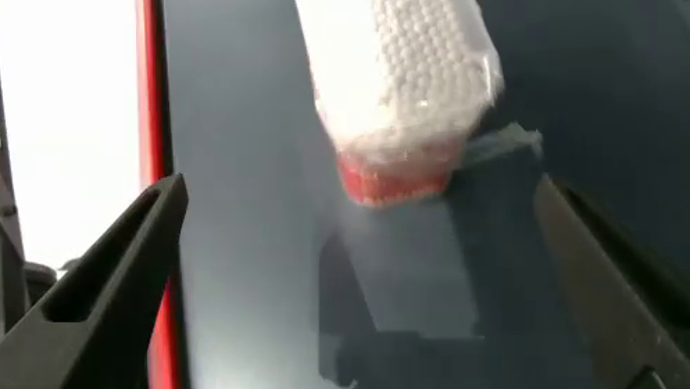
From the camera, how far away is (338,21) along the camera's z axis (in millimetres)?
167

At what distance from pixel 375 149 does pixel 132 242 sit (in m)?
0.08

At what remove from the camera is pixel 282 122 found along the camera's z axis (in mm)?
244

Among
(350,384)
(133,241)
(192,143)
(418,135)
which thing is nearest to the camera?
(133,241)

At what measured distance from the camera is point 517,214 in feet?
0.72

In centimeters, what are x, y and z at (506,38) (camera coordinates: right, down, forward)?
(8.8, -8.5, 25.6)

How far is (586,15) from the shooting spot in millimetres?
258

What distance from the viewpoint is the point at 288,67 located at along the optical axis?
0.842 feet

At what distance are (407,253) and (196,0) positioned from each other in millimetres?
198

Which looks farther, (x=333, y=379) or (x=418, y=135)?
(x=333, y=379)

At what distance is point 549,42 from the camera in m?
0.25

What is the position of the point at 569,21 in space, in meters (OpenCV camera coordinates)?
(0.122, -0.094, 0.257)

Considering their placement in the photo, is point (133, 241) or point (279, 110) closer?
point (133, 241)

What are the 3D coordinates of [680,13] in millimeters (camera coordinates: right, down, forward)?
(178, -96, 253)

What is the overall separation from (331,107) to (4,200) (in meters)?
0.38

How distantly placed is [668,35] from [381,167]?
7.51 inches

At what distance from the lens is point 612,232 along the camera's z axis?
10.1cm

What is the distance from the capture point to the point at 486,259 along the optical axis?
0.21 metres

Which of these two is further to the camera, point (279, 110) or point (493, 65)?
point (279, 110)

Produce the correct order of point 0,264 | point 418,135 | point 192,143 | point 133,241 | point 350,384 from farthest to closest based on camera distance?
point 0,264, point 192,143, point 350,384, point 418,135, point 133,241

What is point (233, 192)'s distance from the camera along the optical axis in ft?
0.76

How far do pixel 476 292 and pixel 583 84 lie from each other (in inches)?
4.90

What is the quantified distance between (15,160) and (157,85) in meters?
0.28
